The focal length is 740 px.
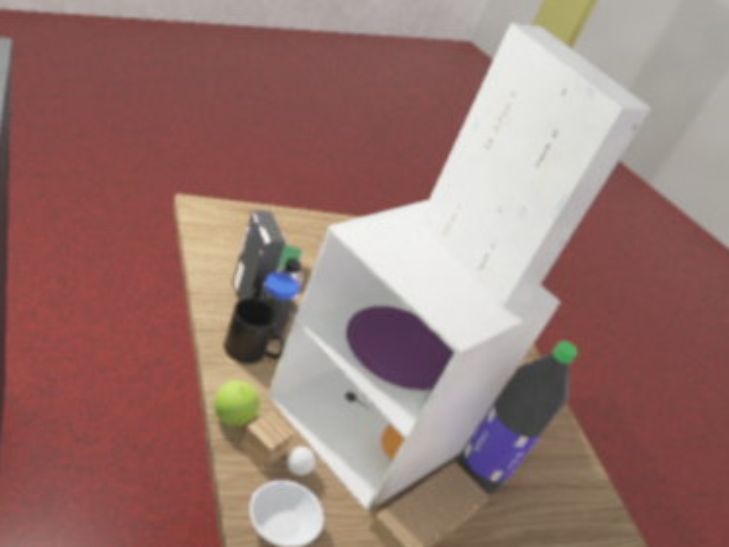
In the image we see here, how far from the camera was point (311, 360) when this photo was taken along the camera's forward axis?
125.5 centimetres

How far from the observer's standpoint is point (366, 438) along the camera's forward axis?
1.235 m

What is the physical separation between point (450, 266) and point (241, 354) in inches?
16.57

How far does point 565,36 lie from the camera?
2632 millimetres

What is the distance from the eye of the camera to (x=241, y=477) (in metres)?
1.099

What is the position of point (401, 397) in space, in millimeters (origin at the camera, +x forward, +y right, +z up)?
(1080, 54, -183)

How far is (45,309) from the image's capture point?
6.953 feet

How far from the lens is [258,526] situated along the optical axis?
103.0 cm

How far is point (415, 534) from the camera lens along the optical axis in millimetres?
1078

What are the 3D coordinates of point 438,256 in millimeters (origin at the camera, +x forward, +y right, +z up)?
(1070, 106, 22)

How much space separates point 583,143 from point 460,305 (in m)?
0.255

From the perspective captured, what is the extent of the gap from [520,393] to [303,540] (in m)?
0.387

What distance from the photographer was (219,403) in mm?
1137

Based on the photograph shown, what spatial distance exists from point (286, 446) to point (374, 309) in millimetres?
258

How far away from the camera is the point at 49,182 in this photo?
8.435 ft

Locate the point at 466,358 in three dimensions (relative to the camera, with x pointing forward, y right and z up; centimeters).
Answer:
(95.2, 13.1, -11.0)
